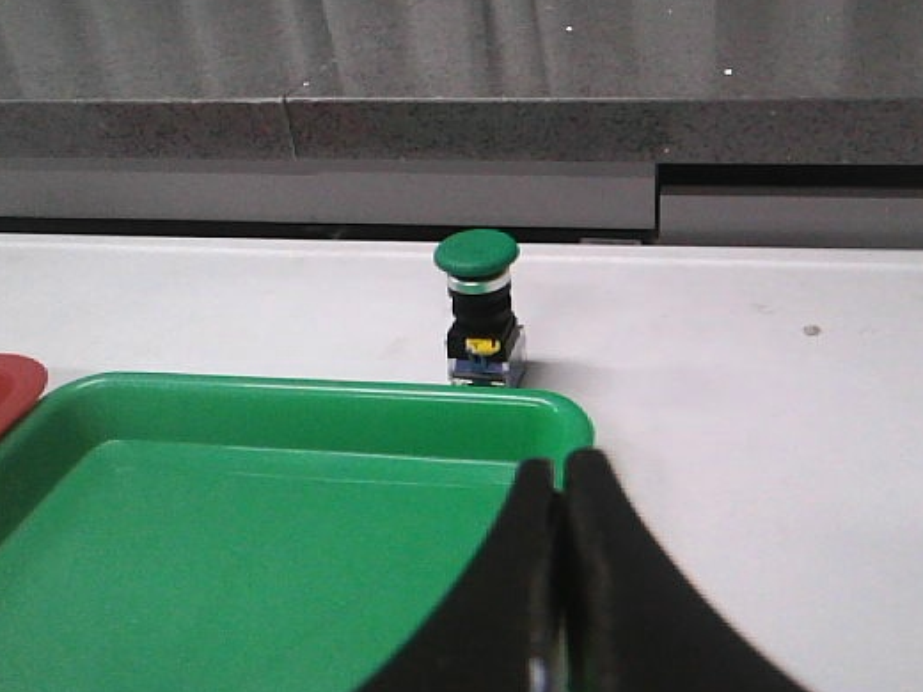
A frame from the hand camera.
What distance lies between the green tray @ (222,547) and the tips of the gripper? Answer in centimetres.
The green tray @ (222,547) is located 27.4 centimetres from the end effector's fingertips.
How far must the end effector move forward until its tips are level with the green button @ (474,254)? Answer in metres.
Moving straight along its axis, the tool tip reaches the level of the green button @ (474,254) after 0.269 metres.
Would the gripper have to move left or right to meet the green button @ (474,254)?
For alignment with the green button @ (474,254), the direction of travel is left.
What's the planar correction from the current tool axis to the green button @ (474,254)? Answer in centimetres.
The in-plane displacement from the gripper axis to the green button @ (474,254) amounts to 4.0 centimetres left and 5.3 centimetres down.
